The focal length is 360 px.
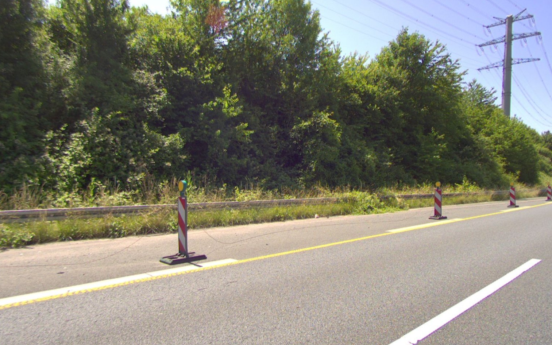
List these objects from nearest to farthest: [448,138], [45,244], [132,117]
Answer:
[45,244] < [132,117] < [448,138]

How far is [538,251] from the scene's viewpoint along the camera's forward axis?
7841mm

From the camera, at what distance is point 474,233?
416 inches

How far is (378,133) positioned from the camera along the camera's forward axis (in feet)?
92.9

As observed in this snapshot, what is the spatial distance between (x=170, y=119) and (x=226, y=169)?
369 centimetres

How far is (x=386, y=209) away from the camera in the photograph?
60.0 ft

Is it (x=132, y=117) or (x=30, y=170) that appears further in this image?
(x=132, y=117)

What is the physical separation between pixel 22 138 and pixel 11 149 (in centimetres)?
61

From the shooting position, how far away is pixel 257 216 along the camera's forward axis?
13380 mm

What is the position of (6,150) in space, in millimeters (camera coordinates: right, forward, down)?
(-8514, 11103, -681)

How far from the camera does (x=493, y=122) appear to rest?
4562 centimetres

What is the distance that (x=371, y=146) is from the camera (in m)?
27.5

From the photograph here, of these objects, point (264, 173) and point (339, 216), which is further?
point (264, 173)

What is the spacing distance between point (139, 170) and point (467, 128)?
40.9 m

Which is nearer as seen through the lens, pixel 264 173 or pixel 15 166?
pixel 15 166

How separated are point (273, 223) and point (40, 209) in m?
7.26

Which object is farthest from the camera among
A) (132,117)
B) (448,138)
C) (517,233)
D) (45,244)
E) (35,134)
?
(448,138)

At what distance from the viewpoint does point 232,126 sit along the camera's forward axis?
18557 millimetres

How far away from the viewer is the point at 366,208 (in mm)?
17934

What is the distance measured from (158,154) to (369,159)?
47.5 feet

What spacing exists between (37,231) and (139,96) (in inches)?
380

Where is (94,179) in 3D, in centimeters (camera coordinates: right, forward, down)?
(-645, 1261, 23)

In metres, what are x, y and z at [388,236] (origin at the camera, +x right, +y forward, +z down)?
(3.05, 9.99, 1.68)
